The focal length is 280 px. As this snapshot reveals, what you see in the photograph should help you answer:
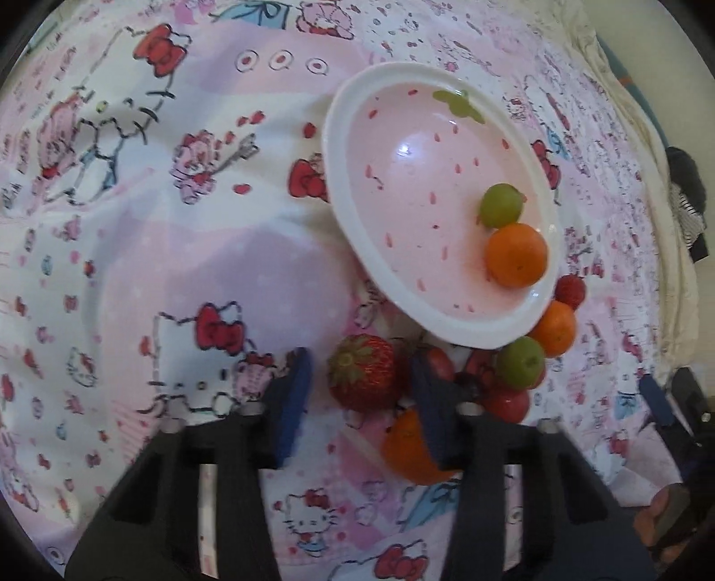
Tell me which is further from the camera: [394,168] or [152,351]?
[394,168]

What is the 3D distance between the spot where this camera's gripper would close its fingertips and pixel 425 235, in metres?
0.08

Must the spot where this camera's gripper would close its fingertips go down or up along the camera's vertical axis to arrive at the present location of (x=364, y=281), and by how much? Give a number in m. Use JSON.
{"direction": "up", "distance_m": 0.037}

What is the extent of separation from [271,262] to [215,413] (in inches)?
2.79

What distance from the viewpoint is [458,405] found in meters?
0.08

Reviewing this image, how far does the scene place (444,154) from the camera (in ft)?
0.58

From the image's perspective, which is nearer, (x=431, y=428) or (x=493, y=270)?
(x=431, y=428)

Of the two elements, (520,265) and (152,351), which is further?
(520,265)

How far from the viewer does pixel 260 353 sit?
0.11 meters

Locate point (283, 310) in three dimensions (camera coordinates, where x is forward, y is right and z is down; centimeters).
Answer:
(11.5, -3.3, 1.0)

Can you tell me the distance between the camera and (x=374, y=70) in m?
0.13

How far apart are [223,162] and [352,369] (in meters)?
0.12

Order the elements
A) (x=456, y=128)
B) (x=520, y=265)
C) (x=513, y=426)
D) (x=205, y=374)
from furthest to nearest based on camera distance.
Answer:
(x=456, y=128) → (x=520, y=265) → (x=205, y=374) → (x=513, y=426)

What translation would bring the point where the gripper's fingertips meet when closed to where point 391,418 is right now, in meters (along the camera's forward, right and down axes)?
(0.001, 0.017, 0.034)

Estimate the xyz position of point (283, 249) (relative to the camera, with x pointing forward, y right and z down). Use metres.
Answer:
(0.113, -0.032, -0.016)

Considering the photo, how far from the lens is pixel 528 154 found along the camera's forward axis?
0.18 meters

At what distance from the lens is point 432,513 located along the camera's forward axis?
122mm

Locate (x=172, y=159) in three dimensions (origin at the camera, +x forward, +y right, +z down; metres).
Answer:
(0.107, -0.096, -0.066)

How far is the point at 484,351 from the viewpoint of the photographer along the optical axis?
0.529 feet

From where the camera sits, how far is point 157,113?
95mm

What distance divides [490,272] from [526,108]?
0.642 feet

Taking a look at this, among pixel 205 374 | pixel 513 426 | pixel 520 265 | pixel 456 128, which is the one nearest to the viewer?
pixel 513 426

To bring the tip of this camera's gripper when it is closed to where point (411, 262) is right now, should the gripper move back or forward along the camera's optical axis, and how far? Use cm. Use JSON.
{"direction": "forward", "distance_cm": 2.1}

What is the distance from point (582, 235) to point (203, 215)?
32.6 centimetres

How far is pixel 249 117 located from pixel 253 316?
104mm

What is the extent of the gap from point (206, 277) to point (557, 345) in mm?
219

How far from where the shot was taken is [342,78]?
133mm
